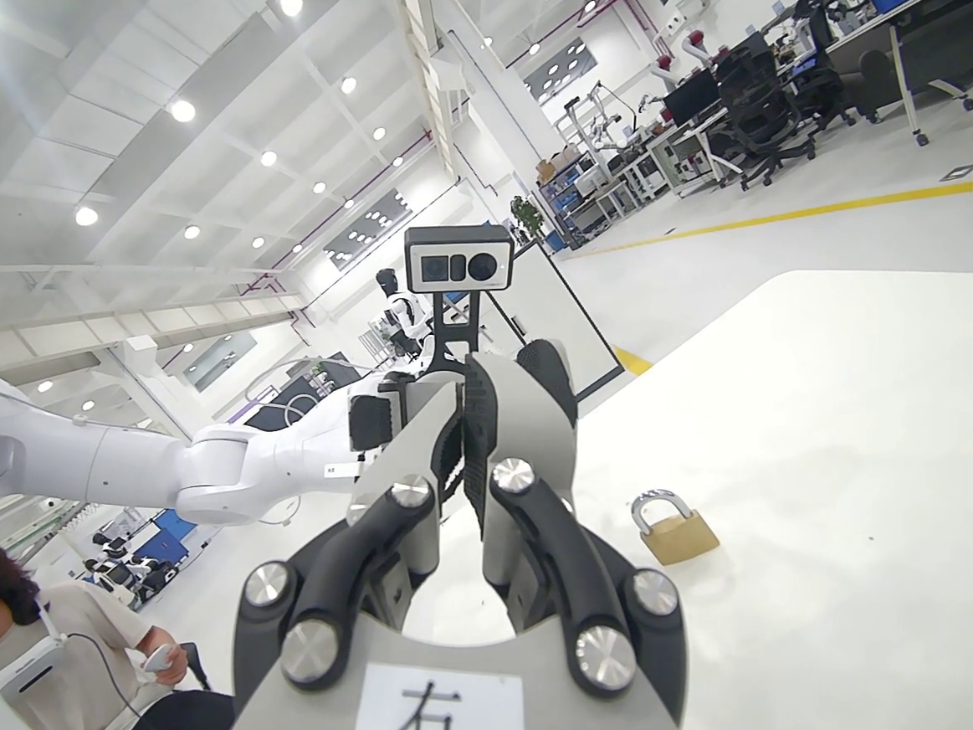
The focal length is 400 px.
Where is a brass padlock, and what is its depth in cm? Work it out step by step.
Location: (681, 537)
Edge pixels: (647, 545), (691, 510)
Apparent size = √((691 - 647)² + (545 - 510)²) = 56 px
Physical size ≈ 4.0 cm
Depth = focal length × physical size / apparent size = 400 × 4.0 / 56 = 28.6 cm
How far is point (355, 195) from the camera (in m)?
6.242
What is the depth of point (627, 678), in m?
0.052
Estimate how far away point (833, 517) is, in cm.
23.9
